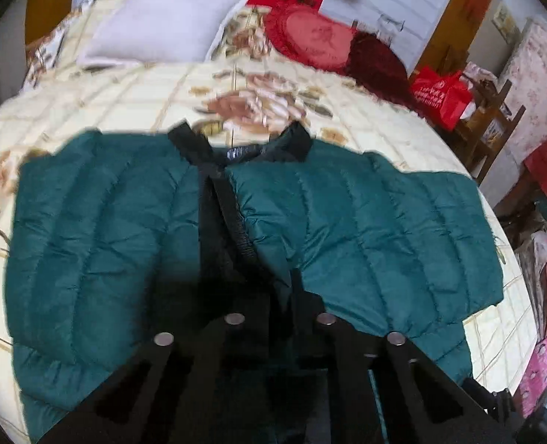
The photo places the surface at (215, 73) at a depth of 43.1 centimetres.
As the crow flies, the surface at (158, 117) to the surface at (448, 146) is 132.2 centimetres.
The scene depth at the surface at (252, 106) is 37.4 centimetres.
The estimated depth of the surface at (157, 232) from the camera is 16.1 centimetres.
The difference in camera distance, the surface at (448, 146) minus the surface at (158, 117), is 62.8 centimetres.
Looking through the camera, the surface at (342, 176) is about 22.2 centimetres away.
From the surface at (252, 106) to the surface at (331, 240) it is 31.1 centimetres.
